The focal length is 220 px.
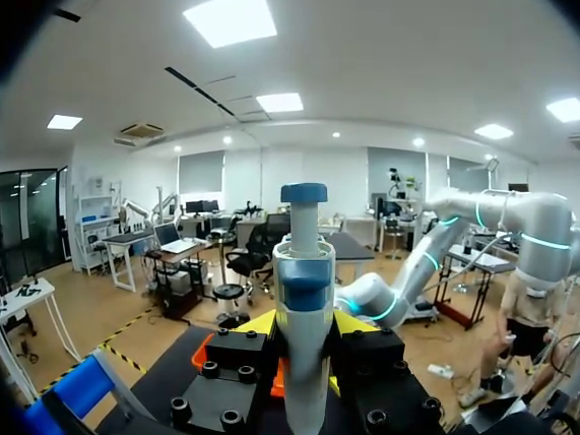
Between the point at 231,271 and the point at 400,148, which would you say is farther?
the point at 400,148

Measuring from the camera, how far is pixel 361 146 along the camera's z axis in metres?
4.915

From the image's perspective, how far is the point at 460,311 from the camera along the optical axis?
1797mm

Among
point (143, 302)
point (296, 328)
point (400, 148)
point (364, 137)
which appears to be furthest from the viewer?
point (400, 148)

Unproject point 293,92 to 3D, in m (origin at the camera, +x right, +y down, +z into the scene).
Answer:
(0.017, -1.643, 2.508)

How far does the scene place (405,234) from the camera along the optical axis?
15.357 feet

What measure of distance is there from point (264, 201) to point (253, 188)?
462mm

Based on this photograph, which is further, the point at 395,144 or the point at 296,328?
the point at 395,144

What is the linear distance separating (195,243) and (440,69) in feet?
10.540

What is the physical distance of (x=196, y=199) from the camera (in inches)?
224.03

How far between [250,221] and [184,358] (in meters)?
3.616

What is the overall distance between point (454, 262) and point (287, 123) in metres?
4.122

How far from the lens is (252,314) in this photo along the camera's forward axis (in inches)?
84.41

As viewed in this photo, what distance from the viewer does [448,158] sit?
174.87 inches

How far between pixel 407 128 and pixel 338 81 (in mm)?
1854

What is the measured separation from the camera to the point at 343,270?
3415 millimetres

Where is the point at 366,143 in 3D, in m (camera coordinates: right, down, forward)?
(1.736, -1.733, 4.588)

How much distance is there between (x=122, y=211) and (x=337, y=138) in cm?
419.7

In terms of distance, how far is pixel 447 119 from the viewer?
8.273 ft

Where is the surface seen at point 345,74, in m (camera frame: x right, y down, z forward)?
(0.584, -1.595, 1.953)

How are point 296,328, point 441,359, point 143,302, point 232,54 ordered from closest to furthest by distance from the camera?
point 296,328, point 441,359, point 232,54, point 143,302

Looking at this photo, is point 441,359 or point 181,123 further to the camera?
point 181,123

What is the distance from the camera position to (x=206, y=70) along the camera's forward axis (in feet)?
5.827
